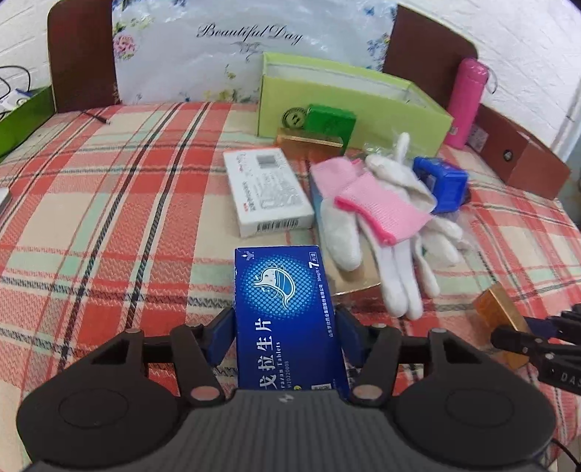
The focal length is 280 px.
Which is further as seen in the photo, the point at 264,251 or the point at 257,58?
the point at 257,58

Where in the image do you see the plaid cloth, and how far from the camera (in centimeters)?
(104, 218), 22.1 centimeters

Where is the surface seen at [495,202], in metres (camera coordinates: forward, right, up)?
(0.373, 0.350, 0.060)

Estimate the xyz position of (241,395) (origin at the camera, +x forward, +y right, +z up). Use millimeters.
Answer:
(59, -12, -39)

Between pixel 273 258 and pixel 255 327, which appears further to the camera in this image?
pixel 273 258

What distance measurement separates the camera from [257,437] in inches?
1.77

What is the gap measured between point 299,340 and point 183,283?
0.105 m

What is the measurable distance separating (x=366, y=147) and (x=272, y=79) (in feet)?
0.515

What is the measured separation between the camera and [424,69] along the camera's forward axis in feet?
1.363

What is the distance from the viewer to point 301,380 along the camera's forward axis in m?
0.121

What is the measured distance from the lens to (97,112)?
0.372 meters

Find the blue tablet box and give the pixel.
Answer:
[288,318]

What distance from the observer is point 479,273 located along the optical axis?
0.256 meters

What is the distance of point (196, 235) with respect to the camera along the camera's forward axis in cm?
22.7

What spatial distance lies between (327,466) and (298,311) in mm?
106

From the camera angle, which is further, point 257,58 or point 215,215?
point 257,58

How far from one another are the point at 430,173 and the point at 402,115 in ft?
0.325

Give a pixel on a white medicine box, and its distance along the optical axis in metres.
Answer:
(267, 192), 0.250 metres

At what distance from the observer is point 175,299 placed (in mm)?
183

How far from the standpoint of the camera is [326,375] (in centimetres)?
12.2
